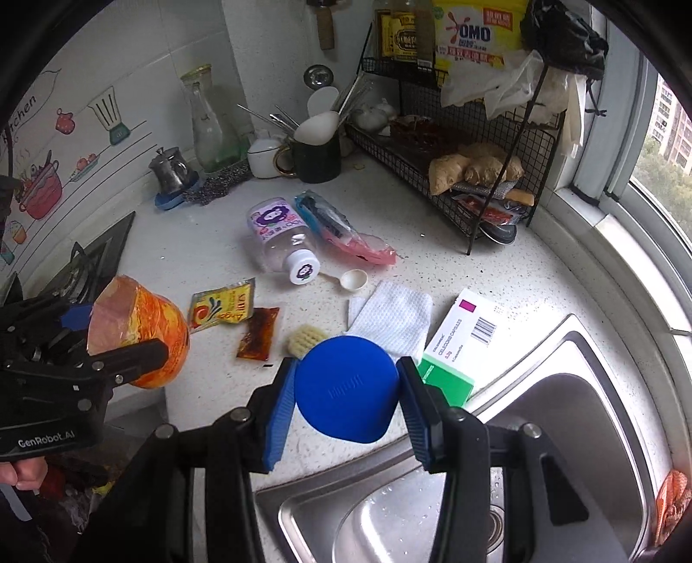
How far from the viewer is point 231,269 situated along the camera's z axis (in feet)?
1.131

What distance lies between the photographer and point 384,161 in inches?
16.66

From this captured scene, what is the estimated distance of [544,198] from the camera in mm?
299

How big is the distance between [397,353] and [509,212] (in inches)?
8.94

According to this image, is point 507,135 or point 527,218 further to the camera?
point 527,218

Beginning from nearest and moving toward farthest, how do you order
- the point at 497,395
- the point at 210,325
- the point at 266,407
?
1. the point at 266,407
2. the point at 497,395
3. the point at 210,325

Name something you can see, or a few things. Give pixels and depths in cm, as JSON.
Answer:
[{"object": "round blue lid", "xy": [346, 388], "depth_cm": 10.2}]

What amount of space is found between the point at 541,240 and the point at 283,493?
1.546 ft

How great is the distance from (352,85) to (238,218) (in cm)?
31.0

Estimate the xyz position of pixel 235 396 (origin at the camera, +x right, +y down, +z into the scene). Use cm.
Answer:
(-11.7, 10.5, 24.2)

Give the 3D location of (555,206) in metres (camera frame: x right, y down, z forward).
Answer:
(0.306, -0.131, 0.286)

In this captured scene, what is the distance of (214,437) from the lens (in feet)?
0.198

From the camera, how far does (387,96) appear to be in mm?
454

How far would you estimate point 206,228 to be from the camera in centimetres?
41.0

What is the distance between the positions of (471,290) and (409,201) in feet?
0.605

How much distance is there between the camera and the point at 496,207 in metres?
0.286

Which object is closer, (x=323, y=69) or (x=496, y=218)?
(x=496, y=218)

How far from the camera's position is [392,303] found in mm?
285
